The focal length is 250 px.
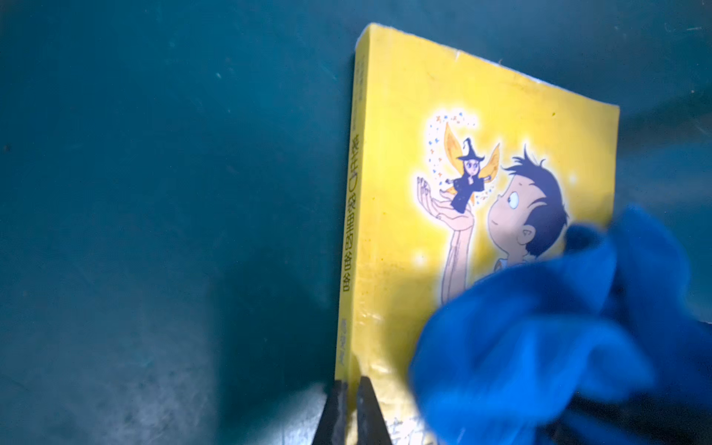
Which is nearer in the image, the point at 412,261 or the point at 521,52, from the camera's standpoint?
the point at 412,261

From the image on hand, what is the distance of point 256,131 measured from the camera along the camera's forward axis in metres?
0.095

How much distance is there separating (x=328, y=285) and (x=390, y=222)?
0.116 feet

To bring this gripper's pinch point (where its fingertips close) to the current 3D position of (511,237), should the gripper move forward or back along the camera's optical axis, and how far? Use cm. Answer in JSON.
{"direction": "forward", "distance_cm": 2.0}

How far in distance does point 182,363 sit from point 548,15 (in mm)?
243

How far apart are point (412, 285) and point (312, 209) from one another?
0.160 feet

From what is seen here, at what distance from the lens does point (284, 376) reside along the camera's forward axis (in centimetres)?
9.8

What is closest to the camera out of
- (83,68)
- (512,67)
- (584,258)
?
(83,68)

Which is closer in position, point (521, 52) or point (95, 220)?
point (95, 220)

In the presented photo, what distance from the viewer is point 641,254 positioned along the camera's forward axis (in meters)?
0.116

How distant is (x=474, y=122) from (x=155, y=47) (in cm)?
12.3

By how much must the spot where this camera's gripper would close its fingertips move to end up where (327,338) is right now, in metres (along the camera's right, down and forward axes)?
(-0.011, -0.008, 0.008)

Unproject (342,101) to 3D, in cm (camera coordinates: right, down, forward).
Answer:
(-0.5, -5.1, 10.6)

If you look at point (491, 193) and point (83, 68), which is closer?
point (83, 68)

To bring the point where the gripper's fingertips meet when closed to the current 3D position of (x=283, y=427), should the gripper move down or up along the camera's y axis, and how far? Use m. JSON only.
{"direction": "down", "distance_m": 0.022}

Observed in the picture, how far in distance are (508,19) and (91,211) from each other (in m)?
0.204

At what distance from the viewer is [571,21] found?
150 mm

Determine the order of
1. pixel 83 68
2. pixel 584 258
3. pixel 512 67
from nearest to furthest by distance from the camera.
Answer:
pixel 83 68 → pixel 584 258 → pixel 512 67

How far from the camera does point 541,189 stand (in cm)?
12.2

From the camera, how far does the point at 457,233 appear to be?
0.105m

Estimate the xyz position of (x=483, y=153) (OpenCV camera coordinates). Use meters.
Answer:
(0.057, -0.032, 0.110)

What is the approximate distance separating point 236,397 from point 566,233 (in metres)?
0.168

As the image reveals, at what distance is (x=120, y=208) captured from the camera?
3.21 inches

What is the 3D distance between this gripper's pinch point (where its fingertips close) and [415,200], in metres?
0.066

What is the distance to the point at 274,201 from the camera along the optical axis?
0.097 m

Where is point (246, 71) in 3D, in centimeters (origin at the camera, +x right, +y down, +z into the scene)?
(-4.1, -5.6, 9.4)

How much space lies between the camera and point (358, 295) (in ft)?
0.292
